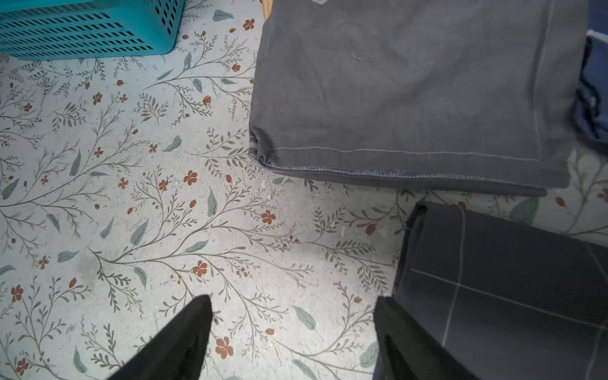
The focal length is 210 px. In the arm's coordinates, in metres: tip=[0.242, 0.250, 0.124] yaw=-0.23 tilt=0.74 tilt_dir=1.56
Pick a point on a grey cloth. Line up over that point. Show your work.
Grey cloth: at (419, 94)
Going straight down, the gripper lands at: (320, 275)
Error right in the picture ≈ 0.097 m
Error up in the picture ≈ 0.155 m
Picture right, in the arm's axes = (cos(yaw), sin(yaw)) = (cos(-0.23), sin(-0.23)) = (0.974, -0.228)
Picture up, in the arm's axes = (-sin(yaw), cos(yaw)) = (0.228, 0.974)
Move = error right * picture right + error up * picture up = 0.097 * (0.974, -0.228) + 0.155 * (0.228, 0.974) = (0.130, 0.129) m
Goal = tip + move = (0.242, 0.250) + (0.130, 0.129) = (0.372, 0.379) m
Length of the move = sqrt(0.130^2 + 0.129^2) = 0.183 m
Lined up to begin with (within 0.02 m)? 0.183 >= 0.02, so no
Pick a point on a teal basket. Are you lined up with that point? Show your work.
Teal basket: at (47, 29)
Going straight down, the gripper lands at: (320, 275)
Error right in the picture ≈ -0.327 m
Error up in the picture ≈ 0.263 m
Picture right, in the arm's axes = (cos(yaw), sin(yaw)) = (cos(-0.23), sin(-0.23)) = (0.974, -0.228)
Picture up, in the arm's axes = (-sin(yaw), cos(yaw)) = (0.228, 0.974)
Move = error right * picture right + error up * picture up = -0.327 * (0.974, -0.228) + 0.263 * (0.228, 0.974) = (-0.259, 0.331) m
Goal = tip + move = (0.242, 0.250) + (-0.259, 0.331) = (-0.017, 0.581) m
Length of the move = sqrt((-0.259)^2 + 0.331^2) = 0.420 m
Lined up (within 0.02 m)? 0.420 >= 0.02, so no
